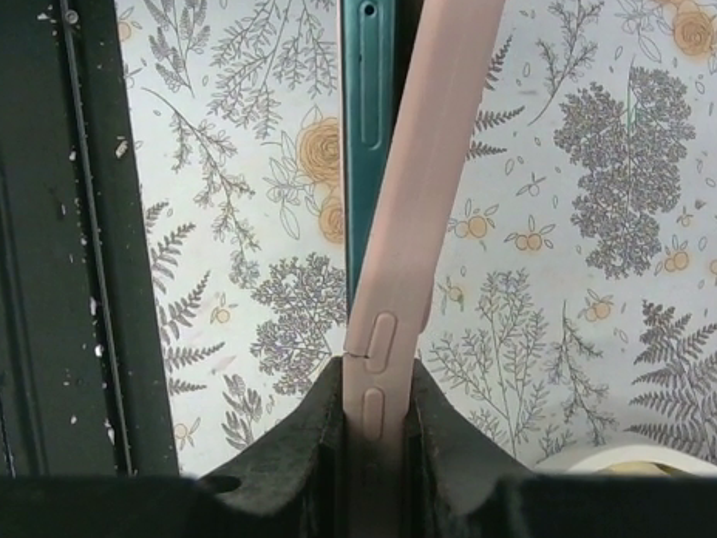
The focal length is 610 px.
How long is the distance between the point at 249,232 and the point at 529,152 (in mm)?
176

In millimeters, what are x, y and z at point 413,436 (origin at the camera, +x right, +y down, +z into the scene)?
(9, 27, 96)

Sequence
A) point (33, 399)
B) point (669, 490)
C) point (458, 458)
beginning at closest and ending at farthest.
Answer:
point (669, 490), point (458, 458), point (33, 399)

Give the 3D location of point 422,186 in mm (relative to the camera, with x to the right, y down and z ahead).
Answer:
(10, -12, 91)

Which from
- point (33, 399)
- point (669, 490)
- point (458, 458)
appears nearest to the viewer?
point (669, 490)

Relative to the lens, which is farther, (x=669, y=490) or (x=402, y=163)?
(x=402, y=163)

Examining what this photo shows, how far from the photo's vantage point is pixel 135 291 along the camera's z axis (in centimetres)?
36.0

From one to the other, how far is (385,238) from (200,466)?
31.1cm

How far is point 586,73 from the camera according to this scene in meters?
0.37

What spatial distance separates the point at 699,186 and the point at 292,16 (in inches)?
10.67

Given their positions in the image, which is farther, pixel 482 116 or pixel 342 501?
pixel 482 116

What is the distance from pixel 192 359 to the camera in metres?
0.36

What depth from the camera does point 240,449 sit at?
1.186 feet

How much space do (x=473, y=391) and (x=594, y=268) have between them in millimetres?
107

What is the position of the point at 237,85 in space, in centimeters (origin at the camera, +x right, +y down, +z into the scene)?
(-7.1, -10.7, 36.1)

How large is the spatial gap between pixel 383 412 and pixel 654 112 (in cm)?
34.7

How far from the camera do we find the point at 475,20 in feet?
0.28

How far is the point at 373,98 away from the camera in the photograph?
0.357 ft

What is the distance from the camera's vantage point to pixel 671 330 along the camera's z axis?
374 mm

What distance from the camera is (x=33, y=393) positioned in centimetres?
35.5

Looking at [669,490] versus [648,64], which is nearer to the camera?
[669,490]

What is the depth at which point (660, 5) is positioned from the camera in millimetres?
373

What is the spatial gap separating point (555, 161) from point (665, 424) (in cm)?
18.1
